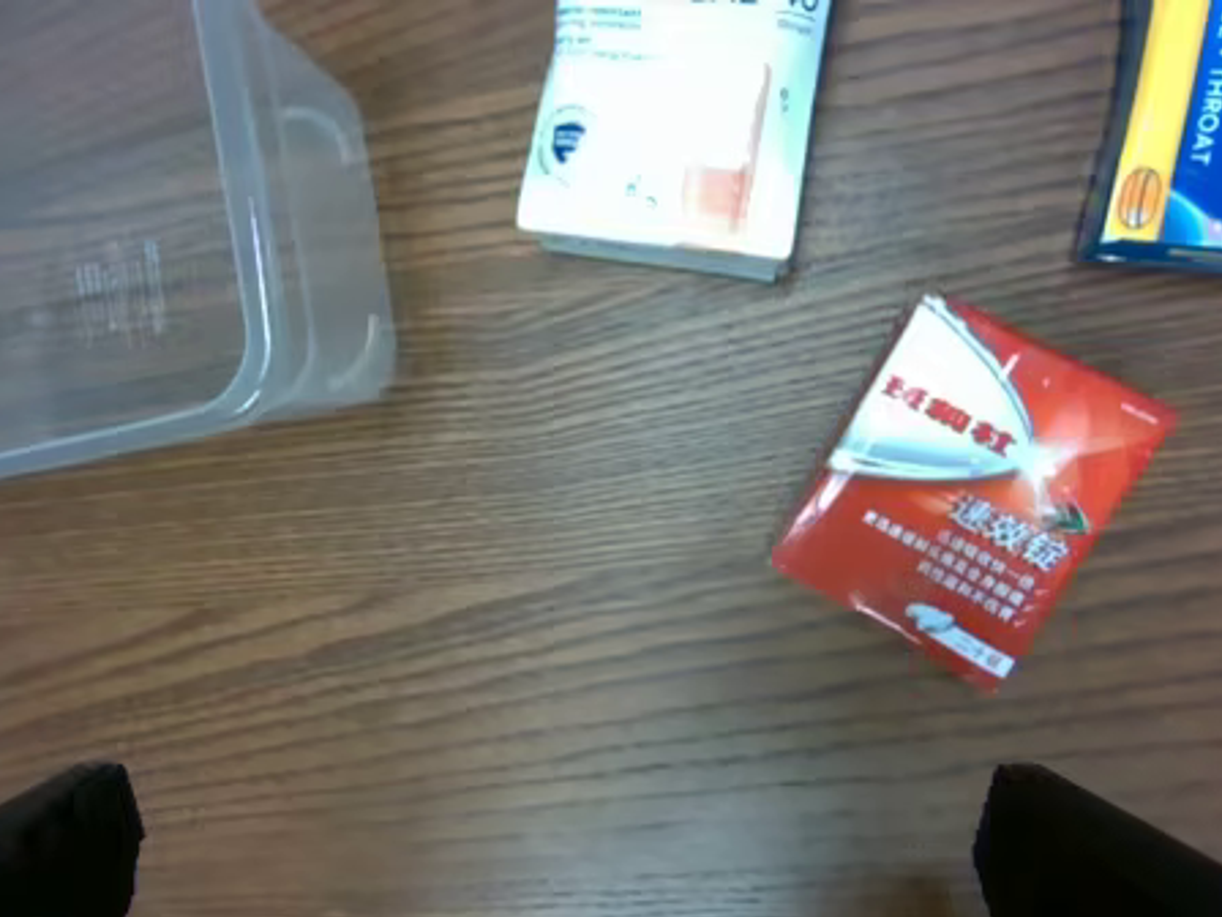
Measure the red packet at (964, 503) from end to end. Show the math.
Real span ≈ 8.4 cm
Endpoints: (893, 627), (1051, 353)
Span in pixels = √((1051 − 893)² + (627 − 353)²) = 316 px
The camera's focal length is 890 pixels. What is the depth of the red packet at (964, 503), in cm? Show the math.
Depth = focal length × real span / span in pixels = 890 × 8.4 / 316 = 23.7 cm
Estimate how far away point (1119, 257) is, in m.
0.229
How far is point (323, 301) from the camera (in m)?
0.250
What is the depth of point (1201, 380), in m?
0.246
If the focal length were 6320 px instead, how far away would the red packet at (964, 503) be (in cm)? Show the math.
Depth = focal length × real span / span in pixels = 6320 × 8.4 / 316 = 168.0 cm
